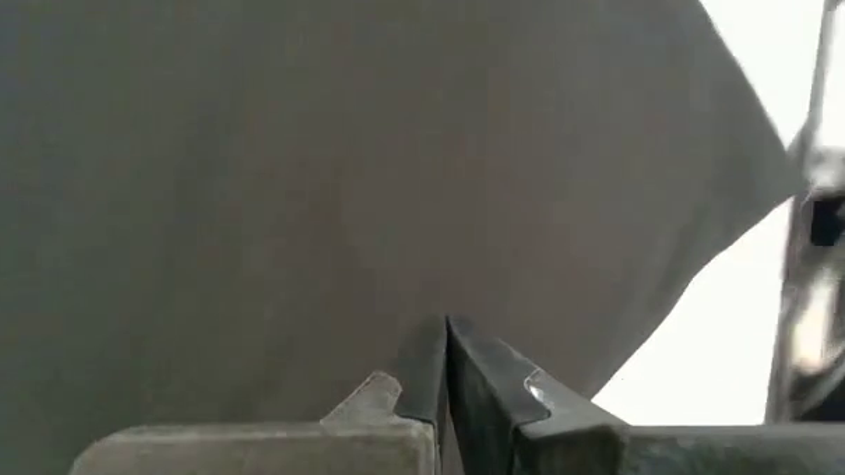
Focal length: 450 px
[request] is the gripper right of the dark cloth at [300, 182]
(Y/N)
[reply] Y
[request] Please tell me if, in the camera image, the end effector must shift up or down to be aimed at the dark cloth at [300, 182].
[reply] up
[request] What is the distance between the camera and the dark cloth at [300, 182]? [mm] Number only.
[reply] 170
